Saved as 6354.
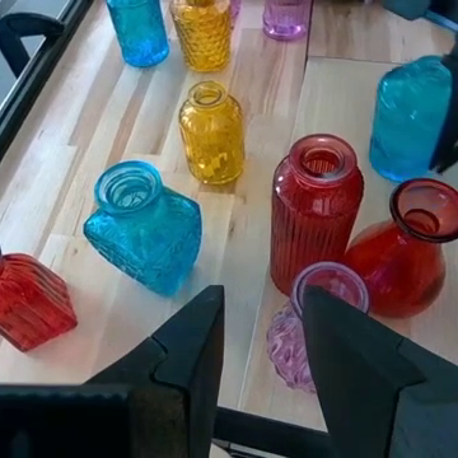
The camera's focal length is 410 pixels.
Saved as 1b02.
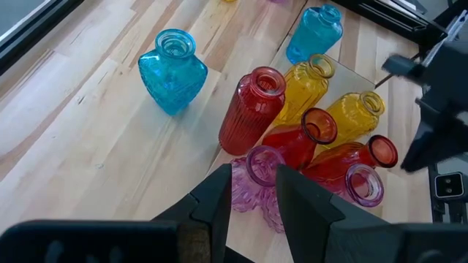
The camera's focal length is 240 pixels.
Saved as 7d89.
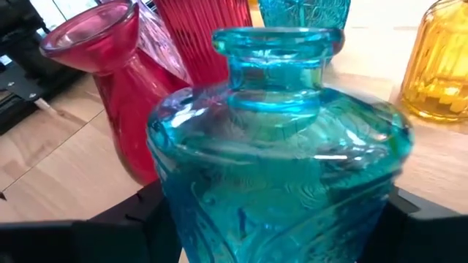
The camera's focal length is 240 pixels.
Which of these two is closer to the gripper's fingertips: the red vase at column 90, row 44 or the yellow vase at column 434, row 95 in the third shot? the red vase
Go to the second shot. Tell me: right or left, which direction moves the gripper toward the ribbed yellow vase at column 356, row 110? right
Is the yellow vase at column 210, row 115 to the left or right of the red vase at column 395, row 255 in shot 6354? left
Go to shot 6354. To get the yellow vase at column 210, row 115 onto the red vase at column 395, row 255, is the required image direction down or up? down
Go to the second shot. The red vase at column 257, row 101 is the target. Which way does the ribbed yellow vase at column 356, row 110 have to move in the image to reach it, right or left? left
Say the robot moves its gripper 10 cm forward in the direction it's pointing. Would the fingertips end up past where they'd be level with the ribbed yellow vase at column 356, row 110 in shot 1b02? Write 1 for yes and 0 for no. 0
